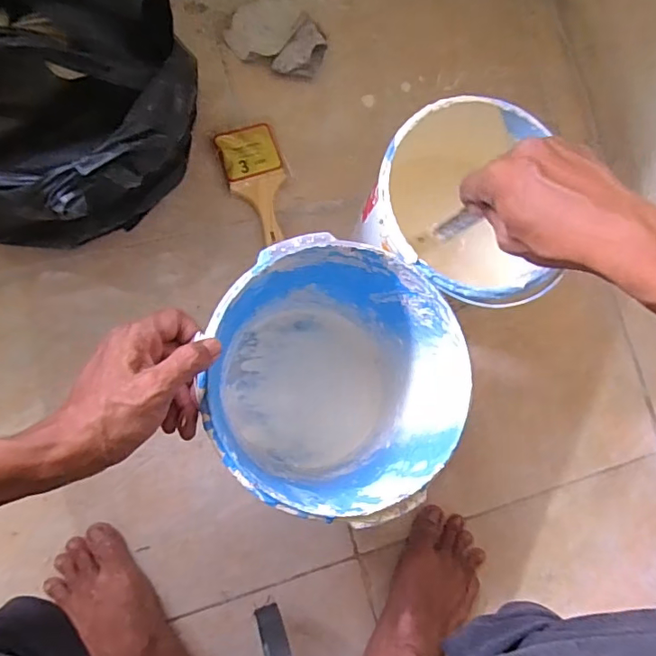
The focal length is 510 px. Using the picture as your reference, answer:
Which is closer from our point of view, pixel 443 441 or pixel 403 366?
pixel 443 441

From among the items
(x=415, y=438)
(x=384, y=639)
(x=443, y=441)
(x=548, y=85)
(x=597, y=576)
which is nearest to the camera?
(x=443, y=441)

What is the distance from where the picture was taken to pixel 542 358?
2.020 ft

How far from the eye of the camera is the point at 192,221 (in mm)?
588

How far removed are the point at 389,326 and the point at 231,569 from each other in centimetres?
30.8

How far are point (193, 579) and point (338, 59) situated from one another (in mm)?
621

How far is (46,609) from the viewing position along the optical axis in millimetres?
381

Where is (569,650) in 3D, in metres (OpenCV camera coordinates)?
(0.146, 0.195, 0.310)

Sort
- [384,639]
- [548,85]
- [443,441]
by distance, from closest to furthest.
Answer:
1. [443,441]
2. [384,639]
3. [548,85]

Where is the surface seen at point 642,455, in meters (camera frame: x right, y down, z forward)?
(0.381, 0.154, 0.620)

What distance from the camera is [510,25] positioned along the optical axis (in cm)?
66.9

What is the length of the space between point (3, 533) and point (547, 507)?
59.7 centimetres

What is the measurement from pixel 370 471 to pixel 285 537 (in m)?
0.155

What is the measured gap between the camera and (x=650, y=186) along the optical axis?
0.609 metres

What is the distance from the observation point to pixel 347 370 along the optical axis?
1.947 feet

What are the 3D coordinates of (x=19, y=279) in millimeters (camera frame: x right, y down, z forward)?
(-335, -52, 556)

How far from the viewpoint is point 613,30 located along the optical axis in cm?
59.6

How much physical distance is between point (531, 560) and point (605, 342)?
0.271 meters

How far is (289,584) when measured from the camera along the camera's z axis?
1.805 feet

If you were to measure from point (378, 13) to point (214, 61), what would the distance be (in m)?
0.216

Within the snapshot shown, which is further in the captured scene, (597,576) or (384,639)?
(597,576)

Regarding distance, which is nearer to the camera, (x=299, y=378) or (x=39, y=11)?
(x=39, y=11)

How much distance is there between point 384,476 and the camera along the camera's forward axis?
442mm
